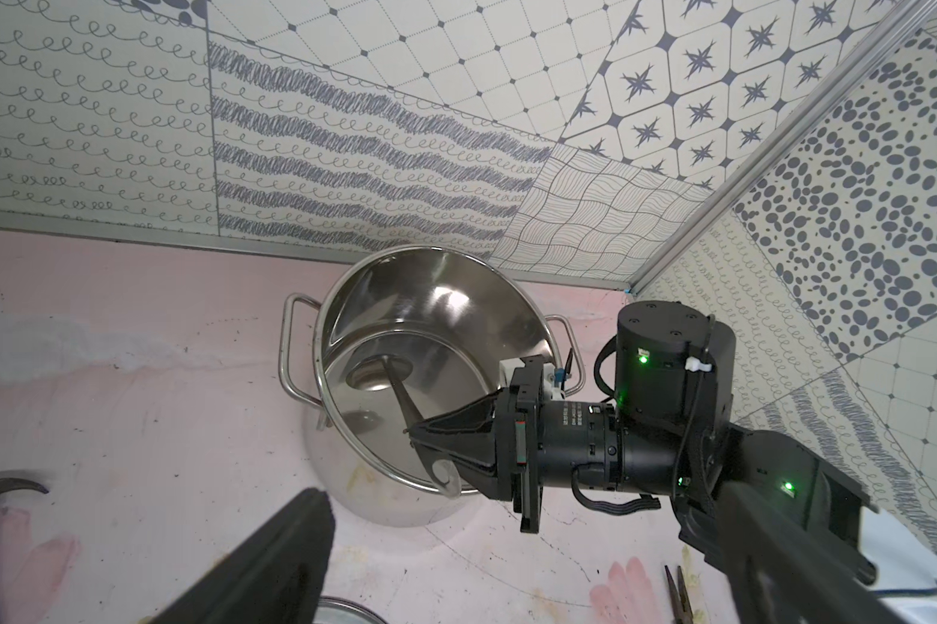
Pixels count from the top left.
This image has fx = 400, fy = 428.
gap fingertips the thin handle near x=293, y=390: 0.288 meters
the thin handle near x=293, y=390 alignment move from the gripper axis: left by 0.181 meters / down by 0.127 meters
